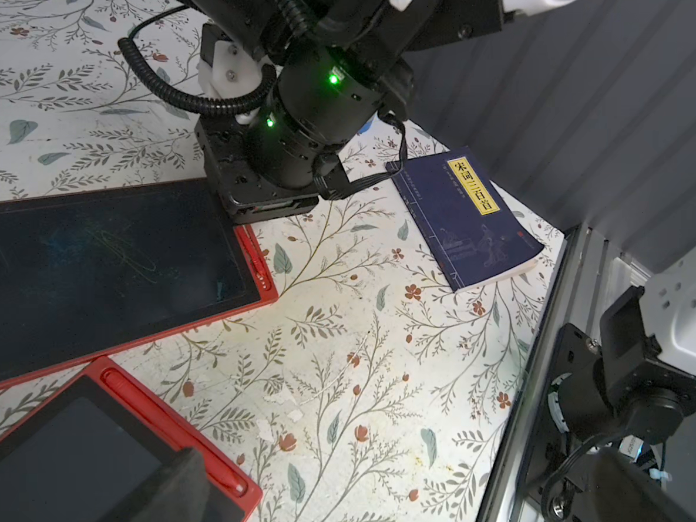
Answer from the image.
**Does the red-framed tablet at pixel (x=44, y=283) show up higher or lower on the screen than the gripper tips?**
Higher.

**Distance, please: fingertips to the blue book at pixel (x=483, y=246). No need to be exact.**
~391mm.

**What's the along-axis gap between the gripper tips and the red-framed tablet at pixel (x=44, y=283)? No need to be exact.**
~181mm.

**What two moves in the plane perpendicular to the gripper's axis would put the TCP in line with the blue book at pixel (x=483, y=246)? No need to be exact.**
Right 105mm, down 130mm.

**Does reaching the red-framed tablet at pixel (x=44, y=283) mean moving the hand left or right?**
Left.

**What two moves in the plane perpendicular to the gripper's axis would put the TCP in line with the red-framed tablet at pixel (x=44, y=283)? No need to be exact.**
Left 254mm, down 67mm.

